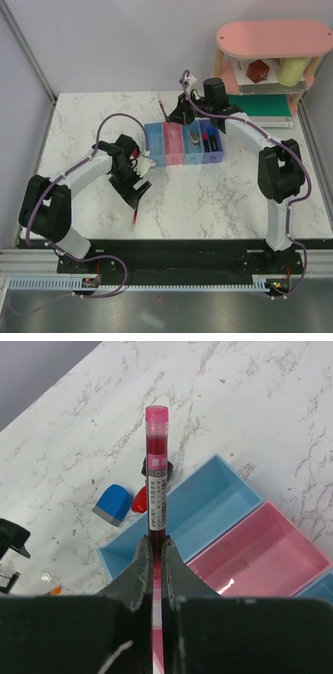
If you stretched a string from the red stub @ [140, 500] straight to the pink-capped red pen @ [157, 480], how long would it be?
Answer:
Going straight from the red stub @ [140, 500] to the pink-capped red pen @ [157, 480] covers 235 millimetres.
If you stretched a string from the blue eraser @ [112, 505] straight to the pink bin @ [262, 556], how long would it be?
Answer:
Going straight from the blue eraser @ [112, 505] to the pink bin @ [262, 556] covers 204 millimetres.
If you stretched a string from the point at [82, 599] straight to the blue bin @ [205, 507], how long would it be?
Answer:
Going straight from the point at [82, 599] to the blue bin @ [205, 507] covers 313 millimetres.
